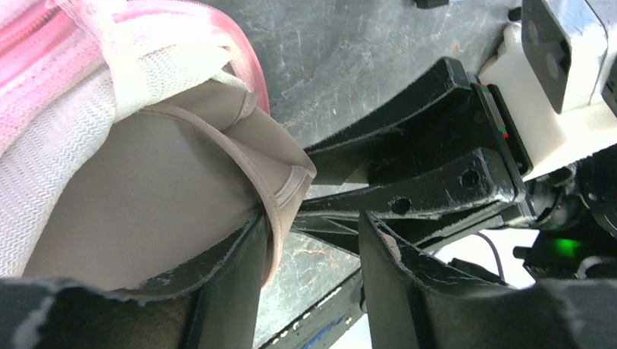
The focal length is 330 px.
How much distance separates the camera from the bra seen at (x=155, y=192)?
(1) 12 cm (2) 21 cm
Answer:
1
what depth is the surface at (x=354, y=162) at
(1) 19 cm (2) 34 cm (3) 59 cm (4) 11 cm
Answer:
1
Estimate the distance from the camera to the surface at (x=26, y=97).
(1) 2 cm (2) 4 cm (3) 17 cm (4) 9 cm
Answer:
4
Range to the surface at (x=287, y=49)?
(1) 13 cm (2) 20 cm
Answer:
2
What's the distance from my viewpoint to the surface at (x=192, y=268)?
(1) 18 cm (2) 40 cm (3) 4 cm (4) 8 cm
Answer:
4
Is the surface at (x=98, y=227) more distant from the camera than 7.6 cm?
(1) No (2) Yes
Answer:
2
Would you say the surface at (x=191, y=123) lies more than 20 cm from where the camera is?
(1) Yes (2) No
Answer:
2
